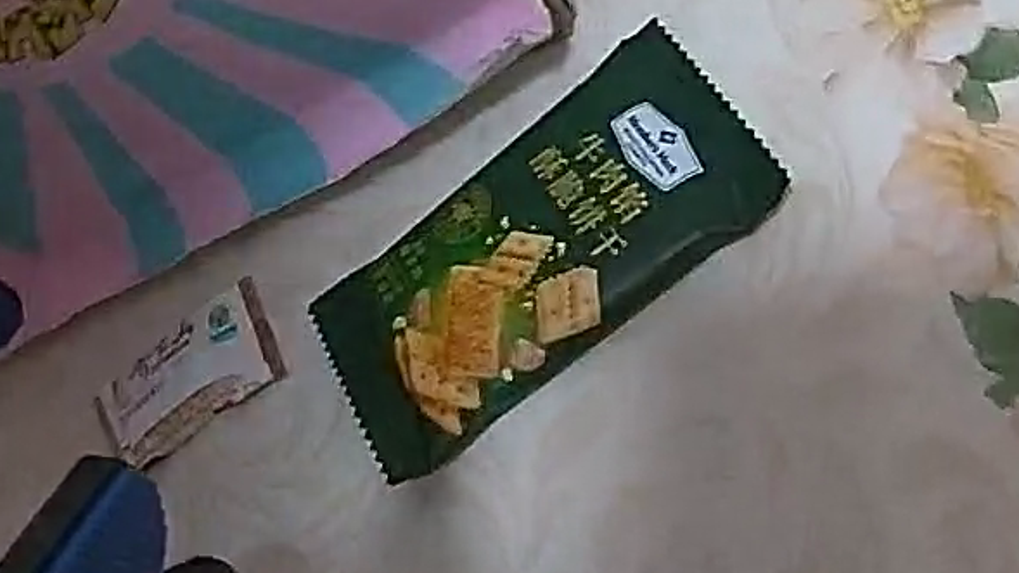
**Question:** How long is the green packet physically (centimetres)?
**Answer:** 9.7cm

